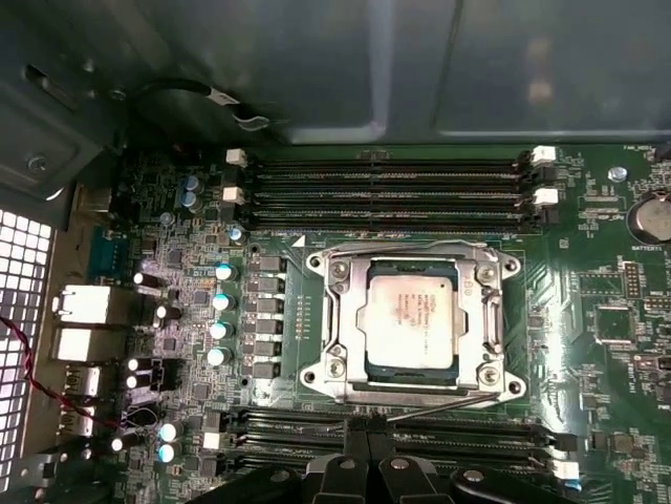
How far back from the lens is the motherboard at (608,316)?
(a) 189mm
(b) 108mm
(a) 189mm
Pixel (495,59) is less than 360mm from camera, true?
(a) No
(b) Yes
(b) Yes
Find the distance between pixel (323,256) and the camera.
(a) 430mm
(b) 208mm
(b) 208mm
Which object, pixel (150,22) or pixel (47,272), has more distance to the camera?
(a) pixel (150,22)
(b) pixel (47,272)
(b) pixel (47,272)
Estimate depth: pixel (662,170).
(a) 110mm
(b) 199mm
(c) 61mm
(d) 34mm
(b) 199mm
